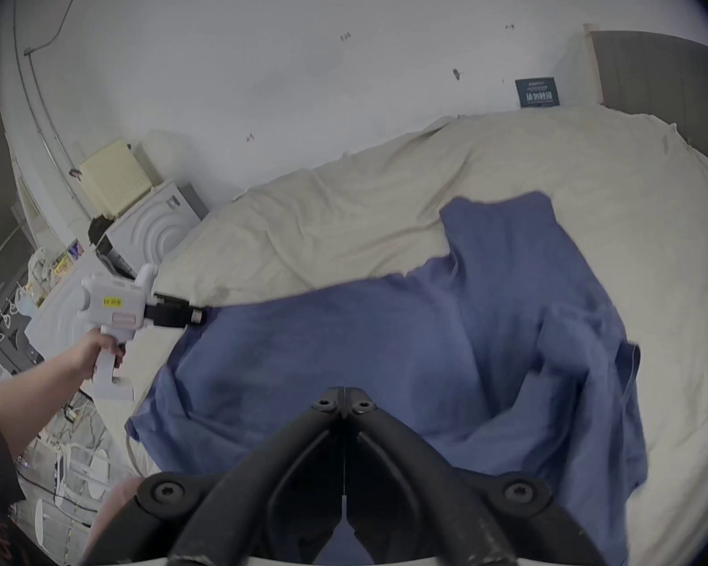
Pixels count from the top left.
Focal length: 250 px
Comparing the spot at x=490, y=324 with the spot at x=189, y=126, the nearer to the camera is the spot at x=490, y=324.
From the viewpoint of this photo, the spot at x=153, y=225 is 110 cm away.
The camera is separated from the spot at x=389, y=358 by 24 cm.
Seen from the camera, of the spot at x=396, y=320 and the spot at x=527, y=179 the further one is the spot at x=527, y=179.
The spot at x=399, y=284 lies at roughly 29 cm from the camera.
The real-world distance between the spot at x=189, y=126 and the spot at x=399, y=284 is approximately 153 cm.
